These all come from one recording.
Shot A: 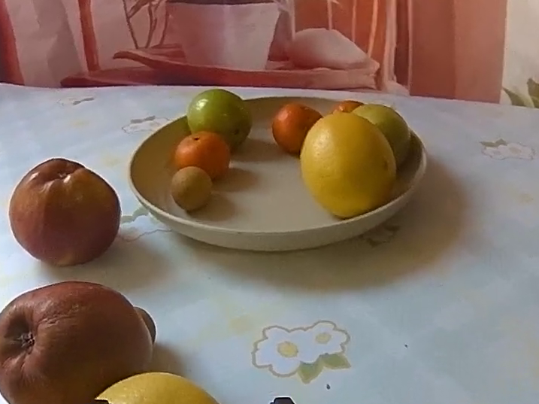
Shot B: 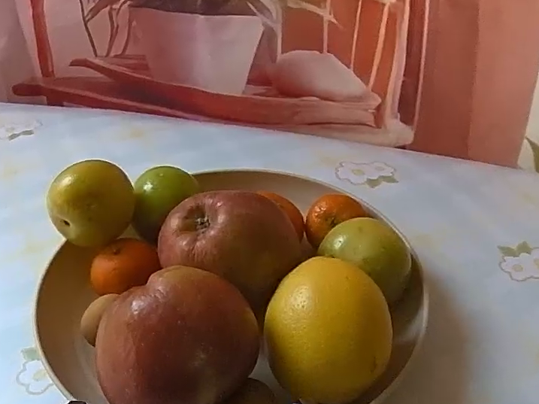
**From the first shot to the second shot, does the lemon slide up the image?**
no

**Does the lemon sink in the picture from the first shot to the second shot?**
yes

